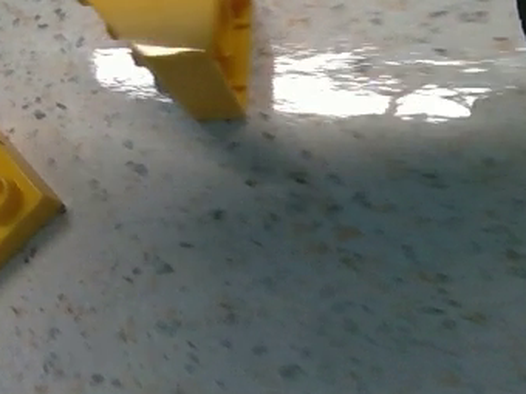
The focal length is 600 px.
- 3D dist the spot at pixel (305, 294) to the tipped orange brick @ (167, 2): 6.7 centimetres
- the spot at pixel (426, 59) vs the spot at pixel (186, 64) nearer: the spot at pixel (186, 64)
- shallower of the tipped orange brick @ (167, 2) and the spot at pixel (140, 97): the tipped orange brick @ (167, 2)
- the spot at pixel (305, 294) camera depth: 13.3 centimetres
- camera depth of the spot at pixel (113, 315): 14.0 centimetres
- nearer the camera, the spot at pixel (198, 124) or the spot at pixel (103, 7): the spot at pixel (103, 7)
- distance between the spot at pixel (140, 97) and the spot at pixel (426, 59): 7.0 centimetres
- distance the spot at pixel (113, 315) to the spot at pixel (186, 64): 6.1 centimetres
